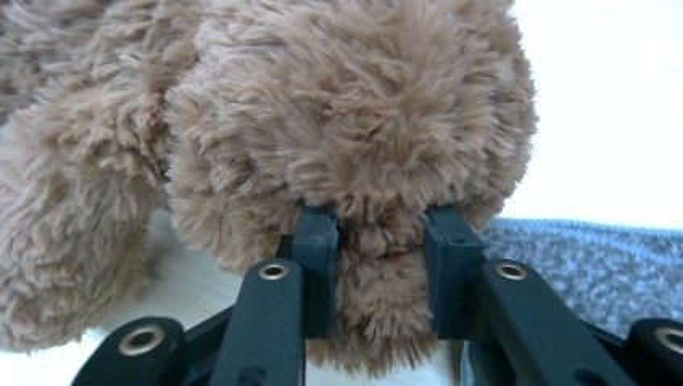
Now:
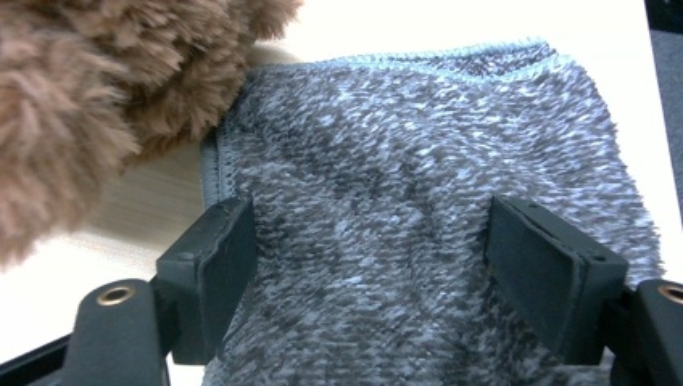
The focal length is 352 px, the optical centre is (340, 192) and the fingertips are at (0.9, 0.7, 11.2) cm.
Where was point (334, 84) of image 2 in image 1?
[559, 253]
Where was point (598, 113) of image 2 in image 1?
out of view
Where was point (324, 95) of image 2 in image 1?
[554, 262]
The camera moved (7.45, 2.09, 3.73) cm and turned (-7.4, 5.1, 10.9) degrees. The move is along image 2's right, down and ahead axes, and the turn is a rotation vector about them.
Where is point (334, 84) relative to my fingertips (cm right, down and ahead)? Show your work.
In image 1: (559, 253)
Lens distortion: small
Without the rotation = (559, 253) rotated by (7.4, -5.1, -10.9) degrees = (519, 168)
Parallax in x = 519 - 334 = 185 px
Pixels from centre = 519 - 340 = 179 px
Depth = (focal length * move right - pixels from centre * move ahead) / parallax = (352 * 7.45 - 179 * 3.73) / 185 = (2622.4 - 667.67) / 185 = 1954.73 / 185 = 10.6 cm
Right of the camera = (x - centre x) * depth / focal length = (334 - 340) * 10.6 / 352 = -0.2 cm
Down from the camera = (y - centre y) * depth / focal length = (84 - 192) * 10.6 / 352 = -3.3 cm
Offset = (right, down, depth) - fingertips = (-0.2, -3.3, 10.6) - (0.9, 0.7, 11.2) = (-1.1, -4.0, -0.6) cm
Between the fingers? no
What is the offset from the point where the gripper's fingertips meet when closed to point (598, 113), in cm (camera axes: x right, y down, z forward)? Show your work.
In image 1: out of view, so can't triangulate
Depth by eye ~ 10.4 cm
Right of the camera = (x - centre x) * depth / focal length = (598 - 340) * 10.4 / 352 = 7.6 cm
Down from the camera = (y - centre y) * depth / focal length = (113 - 192) * 10.4 / 352 = -2.3 cm
Offset = (right, down, depth) - fingertips = (7.6, -2.3, 10.4) - (0.9, 0.7, 11.2) = (6.7, -3.0, -0.8) cm
Between the fingers? no
